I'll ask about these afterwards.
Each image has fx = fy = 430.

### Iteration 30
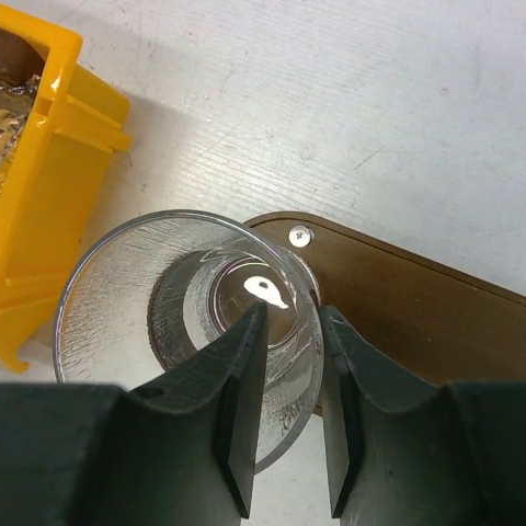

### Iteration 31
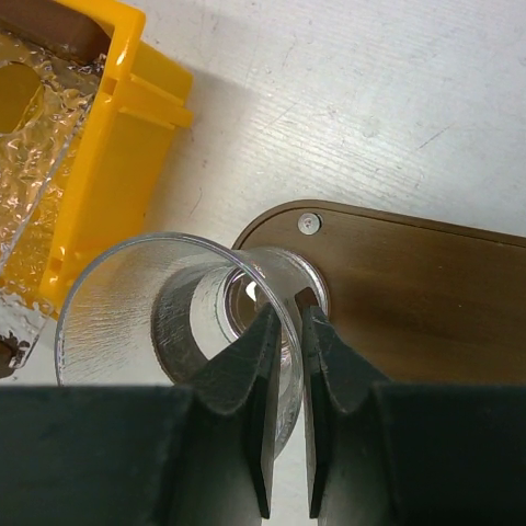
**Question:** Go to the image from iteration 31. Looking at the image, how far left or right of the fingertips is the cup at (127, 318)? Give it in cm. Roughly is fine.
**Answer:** 6 centimeters to the left

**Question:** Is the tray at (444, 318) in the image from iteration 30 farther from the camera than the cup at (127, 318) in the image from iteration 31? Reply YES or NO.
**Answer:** YES

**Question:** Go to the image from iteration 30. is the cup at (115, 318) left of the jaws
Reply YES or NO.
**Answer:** YES

